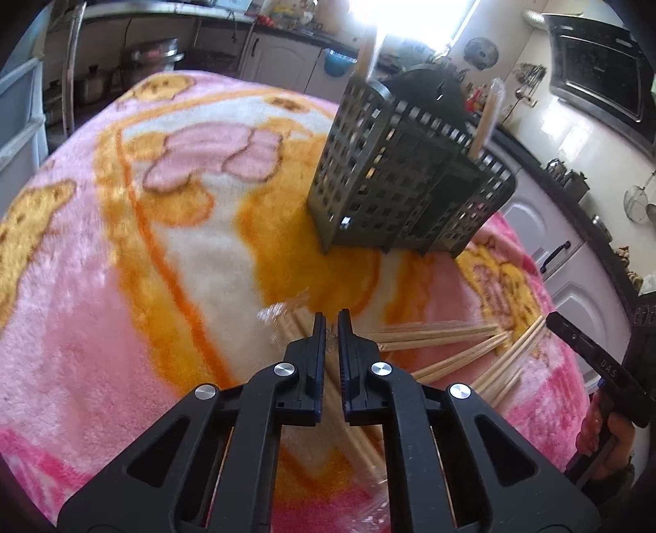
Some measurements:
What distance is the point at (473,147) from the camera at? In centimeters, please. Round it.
Roughly 22 cm

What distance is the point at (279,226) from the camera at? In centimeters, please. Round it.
Roughly 19 cm

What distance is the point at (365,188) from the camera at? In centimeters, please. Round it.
Roughly 16 cm

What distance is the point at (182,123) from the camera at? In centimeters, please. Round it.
Roughly 24 cm

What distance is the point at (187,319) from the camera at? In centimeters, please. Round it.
Roughly 12 cm

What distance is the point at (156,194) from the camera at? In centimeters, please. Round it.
Roughly 16 cm

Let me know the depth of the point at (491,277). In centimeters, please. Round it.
Roughly 27 cm

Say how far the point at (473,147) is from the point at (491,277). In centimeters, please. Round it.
Roughly 16 cm

